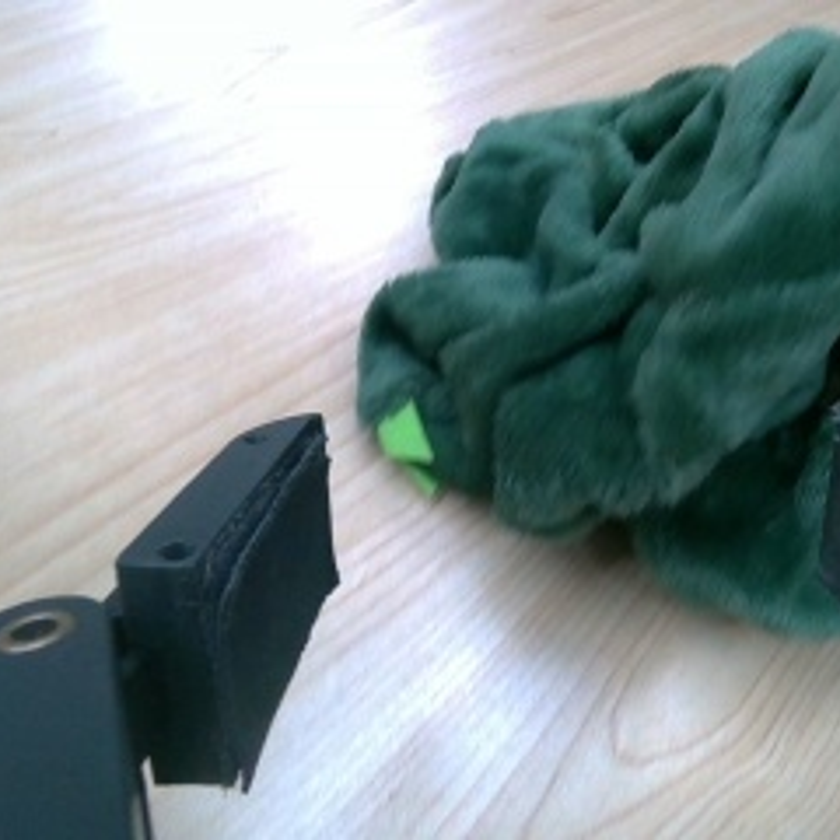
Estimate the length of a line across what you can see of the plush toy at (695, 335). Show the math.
Actual span ≈ 13.4 cm
Opposite edges: (691, 598), (700, 66)
Span in the image = √((700 - 691)² + (598 - 66)²) = 532 px
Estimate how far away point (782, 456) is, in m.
0.164
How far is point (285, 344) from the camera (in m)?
0.220
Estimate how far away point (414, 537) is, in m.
0.186
